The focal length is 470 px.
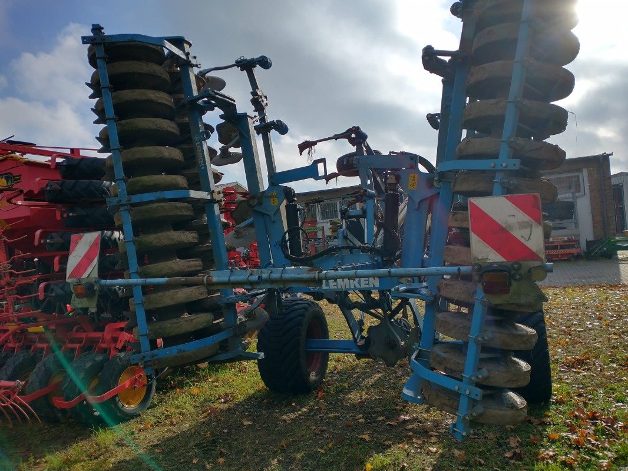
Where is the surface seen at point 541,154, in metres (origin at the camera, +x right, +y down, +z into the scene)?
(1.57, -0.56, 3.21)

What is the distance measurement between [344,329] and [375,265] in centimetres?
430

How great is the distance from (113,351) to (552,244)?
75.7 feet

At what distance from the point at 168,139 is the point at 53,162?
346 cm

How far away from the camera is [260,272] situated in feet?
12.2

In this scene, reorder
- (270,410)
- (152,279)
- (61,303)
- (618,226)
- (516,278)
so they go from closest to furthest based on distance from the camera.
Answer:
(516,278), (152,279), (270,410), (61,303), (618,226)

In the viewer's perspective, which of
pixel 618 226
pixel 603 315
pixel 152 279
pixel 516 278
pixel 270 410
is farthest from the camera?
pixel 618 226

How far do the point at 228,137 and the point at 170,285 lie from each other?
196 centimetres

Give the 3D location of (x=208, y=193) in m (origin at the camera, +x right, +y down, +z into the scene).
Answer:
(-1.00, -0.39, 4.39)

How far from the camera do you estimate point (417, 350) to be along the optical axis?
3785 mm

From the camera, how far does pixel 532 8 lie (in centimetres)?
314

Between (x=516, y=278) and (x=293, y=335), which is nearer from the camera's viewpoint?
(x=516, y=278)

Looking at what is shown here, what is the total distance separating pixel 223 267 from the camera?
4.47 meters

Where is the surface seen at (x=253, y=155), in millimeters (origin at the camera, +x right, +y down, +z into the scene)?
(-664, -875, 5066)

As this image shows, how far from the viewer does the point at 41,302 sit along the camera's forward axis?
663cm

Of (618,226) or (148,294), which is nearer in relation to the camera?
(148,294)

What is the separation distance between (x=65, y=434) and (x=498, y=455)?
4.44 meters

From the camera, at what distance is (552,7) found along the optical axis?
3289mm

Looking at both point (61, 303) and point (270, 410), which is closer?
point (270, 410)

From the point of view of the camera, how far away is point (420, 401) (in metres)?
3.42

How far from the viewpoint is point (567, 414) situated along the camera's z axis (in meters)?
4.33

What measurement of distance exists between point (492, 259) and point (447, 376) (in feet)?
3.15

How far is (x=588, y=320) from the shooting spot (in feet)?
27.1
